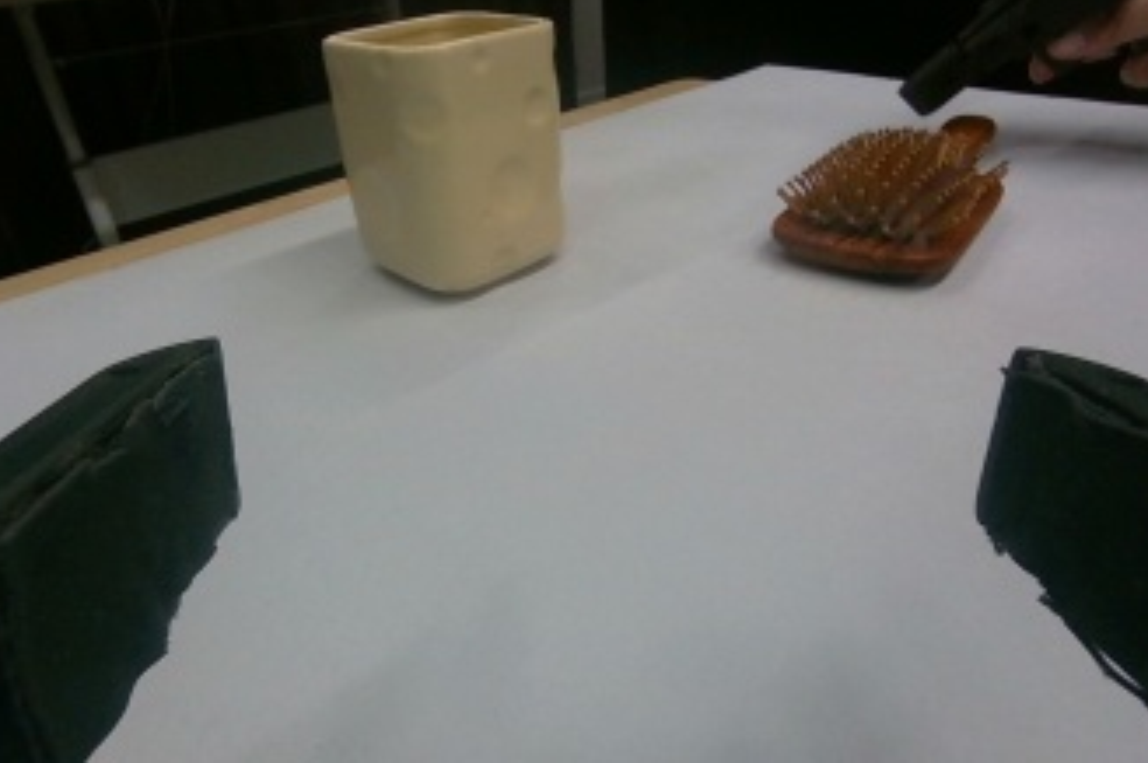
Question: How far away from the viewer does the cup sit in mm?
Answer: Approximately 303 millimetres.

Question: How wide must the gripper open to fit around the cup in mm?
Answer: Something like 95 millimetres.

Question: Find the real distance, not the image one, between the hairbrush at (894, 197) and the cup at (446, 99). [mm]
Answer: Roughly 206 millimetres in a straight line.

